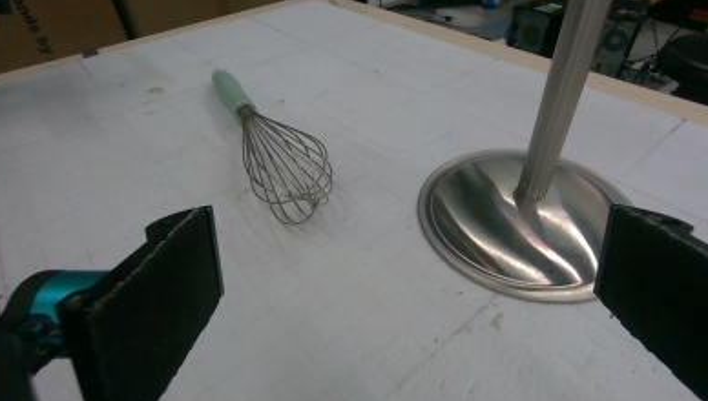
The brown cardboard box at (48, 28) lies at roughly 1.592 m from the camera.
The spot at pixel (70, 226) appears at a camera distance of 0.288 m.
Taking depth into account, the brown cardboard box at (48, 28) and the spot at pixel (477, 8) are 2.280 m apart.
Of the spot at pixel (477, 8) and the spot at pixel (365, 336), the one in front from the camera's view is the spot at pixel (365, 336).
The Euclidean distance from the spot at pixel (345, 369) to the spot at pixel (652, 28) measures 2.720 m.
